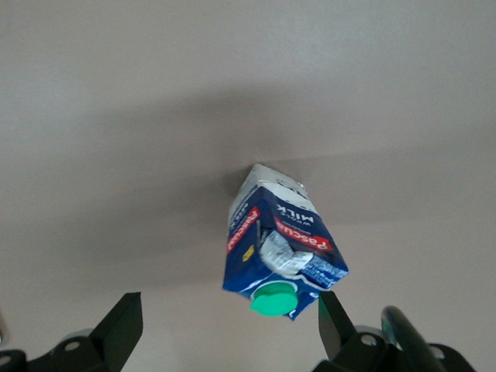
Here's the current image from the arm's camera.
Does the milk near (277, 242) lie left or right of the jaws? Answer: right
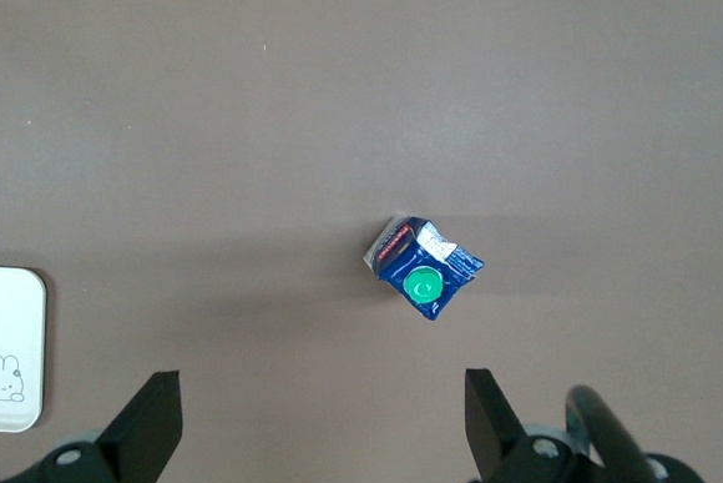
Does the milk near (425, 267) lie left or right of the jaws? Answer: right
